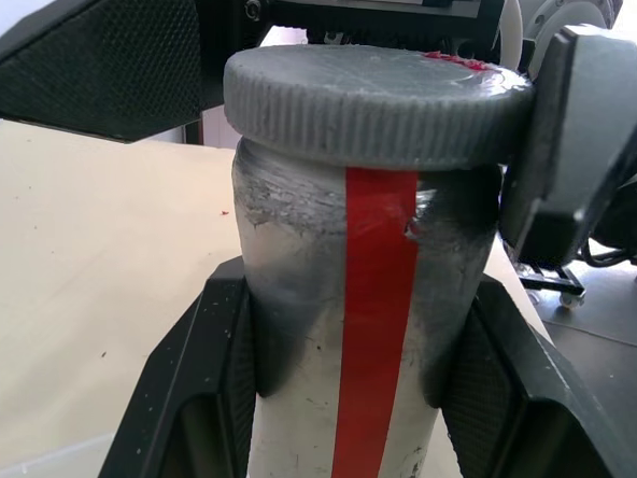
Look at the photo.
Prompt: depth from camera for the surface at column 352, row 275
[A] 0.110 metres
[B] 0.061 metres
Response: B

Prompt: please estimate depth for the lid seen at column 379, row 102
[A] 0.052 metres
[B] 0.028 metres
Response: A

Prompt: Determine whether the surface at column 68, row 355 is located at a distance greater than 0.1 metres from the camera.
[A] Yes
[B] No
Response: A

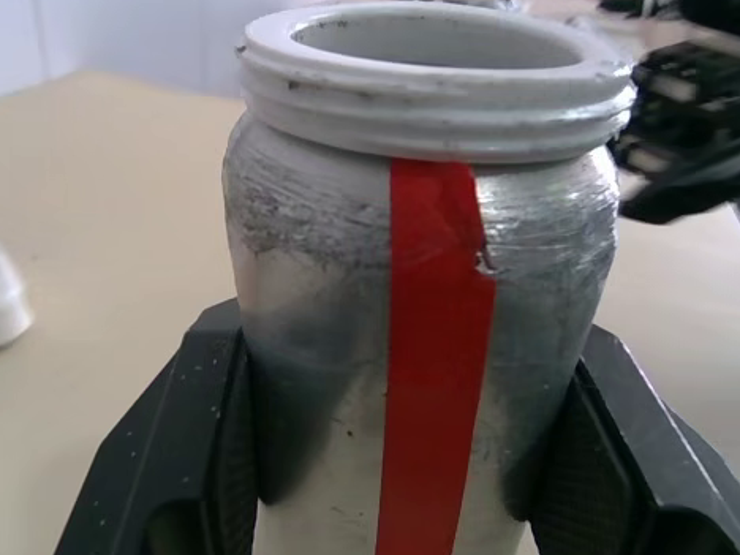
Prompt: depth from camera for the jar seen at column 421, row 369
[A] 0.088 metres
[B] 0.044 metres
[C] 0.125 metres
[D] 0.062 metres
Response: D

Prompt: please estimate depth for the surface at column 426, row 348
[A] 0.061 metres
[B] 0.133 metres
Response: A

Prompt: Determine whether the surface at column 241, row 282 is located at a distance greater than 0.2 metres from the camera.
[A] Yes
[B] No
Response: B

